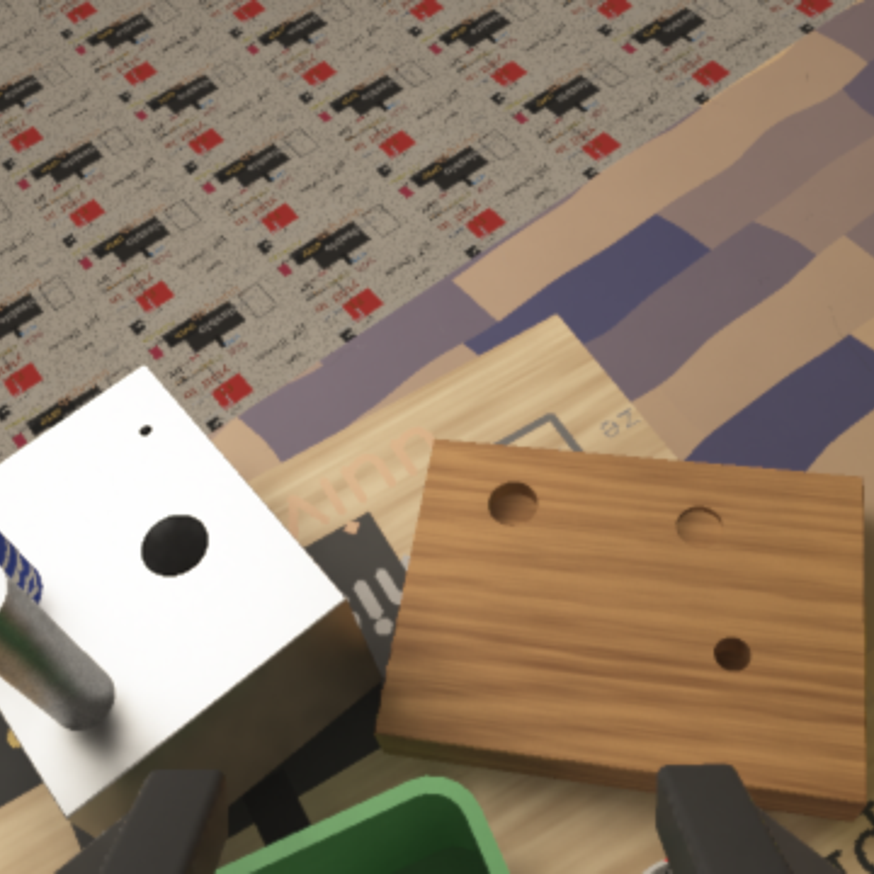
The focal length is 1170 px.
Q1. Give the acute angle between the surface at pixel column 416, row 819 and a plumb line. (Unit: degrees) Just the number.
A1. 0

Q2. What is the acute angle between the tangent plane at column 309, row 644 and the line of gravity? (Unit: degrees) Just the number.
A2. 1

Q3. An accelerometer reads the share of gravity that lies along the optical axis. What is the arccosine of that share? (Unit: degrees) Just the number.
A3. 32

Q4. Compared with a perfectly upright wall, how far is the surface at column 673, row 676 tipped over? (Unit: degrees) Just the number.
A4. 90

